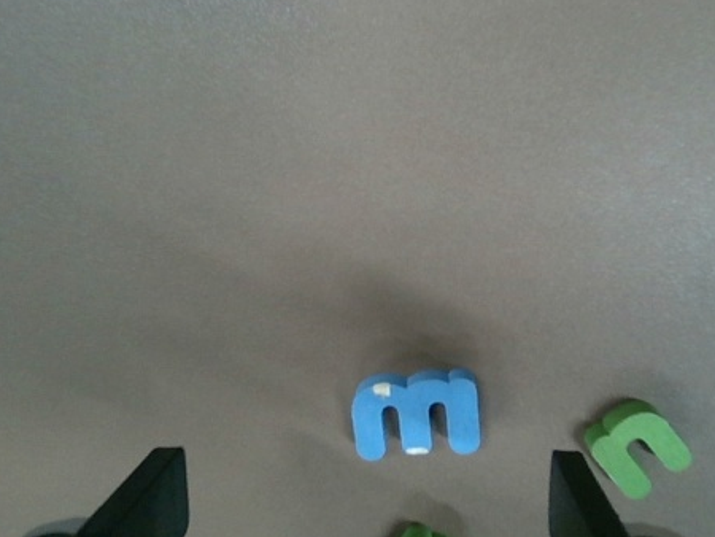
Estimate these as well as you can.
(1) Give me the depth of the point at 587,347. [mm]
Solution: It's roughly 175 mm from the lens.
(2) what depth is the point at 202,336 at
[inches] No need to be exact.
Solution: About 7 in from the camera.
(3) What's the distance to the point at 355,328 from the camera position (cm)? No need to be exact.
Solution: 18 cm from the camera.
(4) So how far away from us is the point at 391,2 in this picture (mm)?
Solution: The camera is 159 mm from the point at 391,2.
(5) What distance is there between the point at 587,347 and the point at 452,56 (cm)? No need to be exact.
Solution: ~9 cm
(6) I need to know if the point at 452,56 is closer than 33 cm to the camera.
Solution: Yes
